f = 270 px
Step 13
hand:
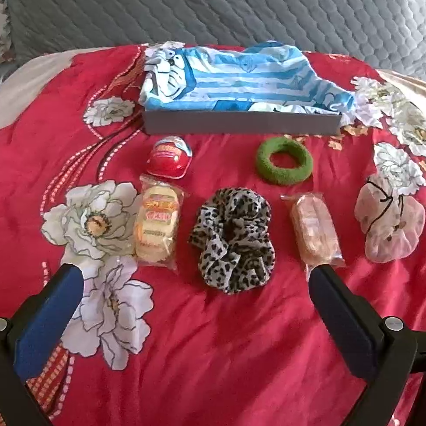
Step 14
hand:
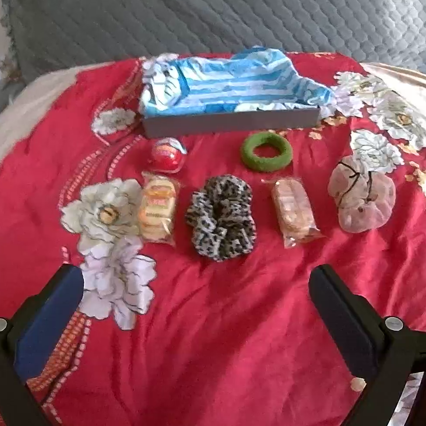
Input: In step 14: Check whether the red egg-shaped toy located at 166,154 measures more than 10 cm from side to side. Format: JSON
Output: {"result": false}
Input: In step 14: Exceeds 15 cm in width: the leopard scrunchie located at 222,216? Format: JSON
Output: {"result": false}
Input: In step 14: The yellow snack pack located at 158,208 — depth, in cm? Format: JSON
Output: {"result_cm": 30.3}
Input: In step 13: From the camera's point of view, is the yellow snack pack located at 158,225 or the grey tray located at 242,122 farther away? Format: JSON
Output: {"result": "grey tray"}
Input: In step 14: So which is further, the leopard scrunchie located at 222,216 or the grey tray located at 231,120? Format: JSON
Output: {"result": "grey tray"}
